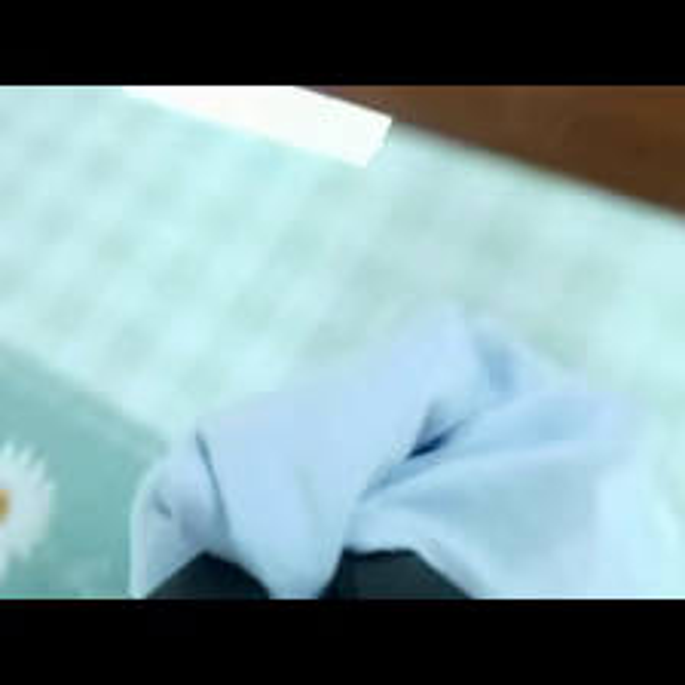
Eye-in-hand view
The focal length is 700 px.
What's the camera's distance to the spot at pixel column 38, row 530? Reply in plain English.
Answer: The depth is 58.1cm.
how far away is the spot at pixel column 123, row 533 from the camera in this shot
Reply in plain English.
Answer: The camera is 56.6cm from the spot at pixel column 123, row 533.
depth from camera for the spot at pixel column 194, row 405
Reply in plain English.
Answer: 59.6cm from the camera.
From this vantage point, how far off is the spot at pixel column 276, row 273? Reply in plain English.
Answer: It's 62.3cm away.
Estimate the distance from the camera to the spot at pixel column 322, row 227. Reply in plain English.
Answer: It's about 63.5cm away.
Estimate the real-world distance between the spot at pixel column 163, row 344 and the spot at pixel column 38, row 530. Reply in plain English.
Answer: I'd say 18.9cm.
